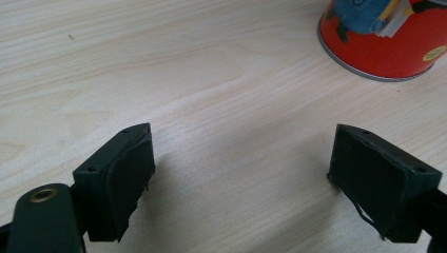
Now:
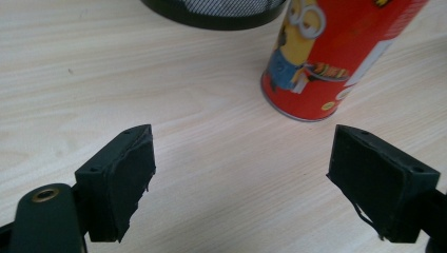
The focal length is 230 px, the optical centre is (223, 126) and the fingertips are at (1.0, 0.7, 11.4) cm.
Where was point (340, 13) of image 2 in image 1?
out of view
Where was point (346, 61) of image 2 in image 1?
out of view
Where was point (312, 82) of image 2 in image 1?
[419, 14]
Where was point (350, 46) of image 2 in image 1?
out of view
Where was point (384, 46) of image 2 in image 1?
out of view
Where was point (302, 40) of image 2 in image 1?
out of view
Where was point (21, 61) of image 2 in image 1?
[13, 30]
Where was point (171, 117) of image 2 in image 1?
[202, 86]
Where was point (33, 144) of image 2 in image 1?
[29, 132]
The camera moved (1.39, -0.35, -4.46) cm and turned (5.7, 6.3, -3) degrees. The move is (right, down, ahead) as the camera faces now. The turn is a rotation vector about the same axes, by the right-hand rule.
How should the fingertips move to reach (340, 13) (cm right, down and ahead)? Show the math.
Match in image 1: out of view, so can't triangulate
Estimated depth ≈ 11.7 cm
Right of the camera = (x - centre x) * depth / focal length = (340 - 223) * 11.7 / 230 = 6.0 cm
Down from the camera = (y - centre y) * depth / focal length = (13 - 126) * 11.7 / 230 = -5.7 cm
From the fingertips = (right, down, depth) - fingertips = (6.0, -5.7, 11.7) - (1.0, 0.7, 11.4) = (5.0, -6.4, 0.3) cm
Would closing now pinch that exact spot? no
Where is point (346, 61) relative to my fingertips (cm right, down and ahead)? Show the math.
Match in image 1: out of view, so can't triangulate
Estimated depth ≈ 13.5 cm
Right of the camera = (x - centre x) * depth / focal length = (346 - 223) * 13.5 / 230 = 7.2 cm
Down from the camera = (y - centre y) * depth / focal length = (61 - 126) * 13.5 / 230 = -3.8 cm
From the fingertips = (right, down, depth) - fingertips = (7.2, -3.8, 13.5) - (1.0, 0.7, 11.4) = (6.2, -4.5, 2.1) cm
Would closing now pinch that exact spot? no
